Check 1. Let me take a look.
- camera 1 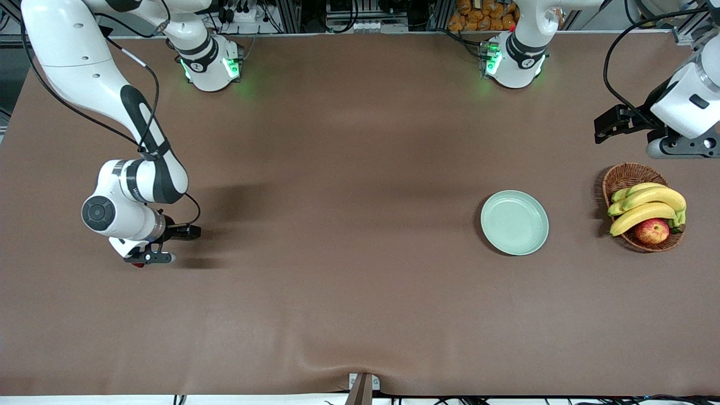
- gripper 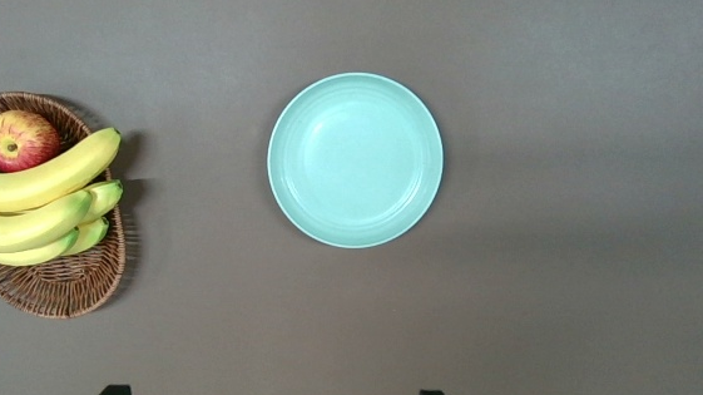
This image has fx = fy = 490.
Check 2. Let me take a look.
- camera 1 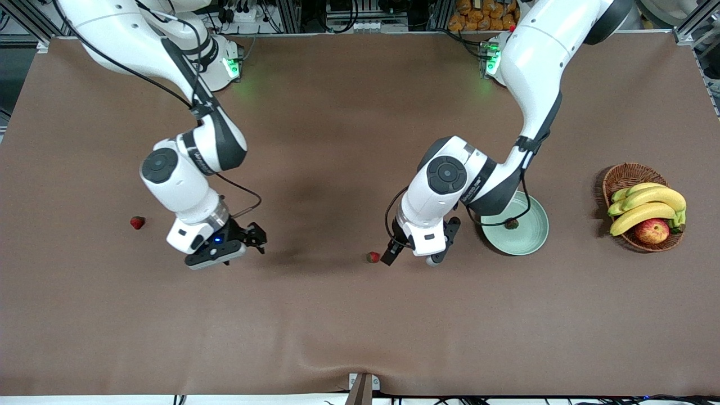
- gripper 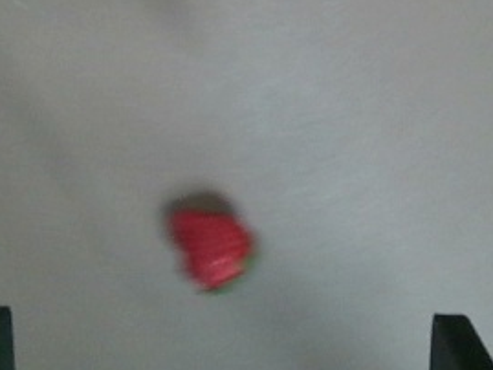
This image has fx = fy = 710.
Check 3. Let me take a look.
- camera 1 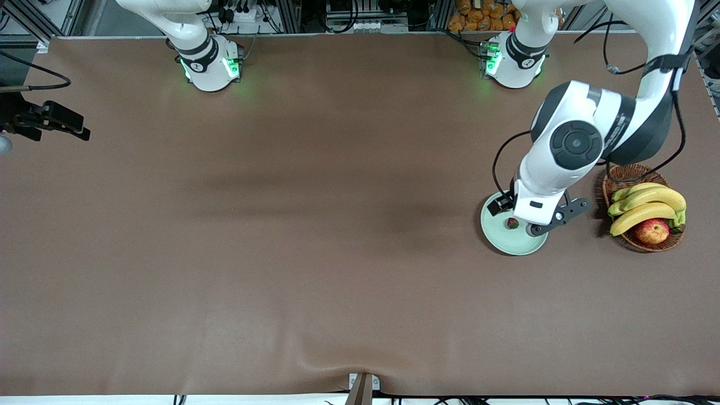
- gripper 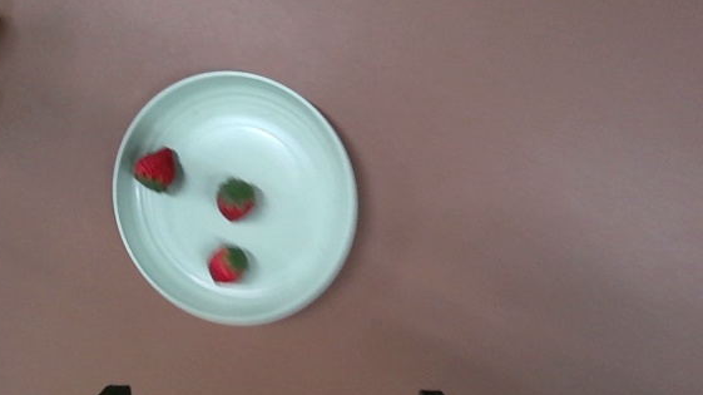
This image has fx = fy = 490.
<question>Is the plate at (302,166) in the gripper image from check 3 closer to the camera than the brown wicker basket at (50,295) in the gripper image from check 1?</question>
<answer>yes</answer>
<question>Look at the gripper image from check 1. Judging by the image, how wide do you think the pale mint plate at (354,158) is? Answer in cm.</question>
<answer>20.0 centimetres</answer>
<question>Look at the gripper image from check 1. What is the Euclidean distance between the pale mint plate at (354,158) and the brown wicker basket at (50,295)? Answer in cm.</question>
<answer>42.9 centimetres</answer>
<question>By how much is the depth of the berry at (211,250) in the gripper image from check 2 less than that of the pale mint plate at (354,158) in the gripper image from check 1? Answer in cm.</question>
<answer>29.3 centimetres</answer>
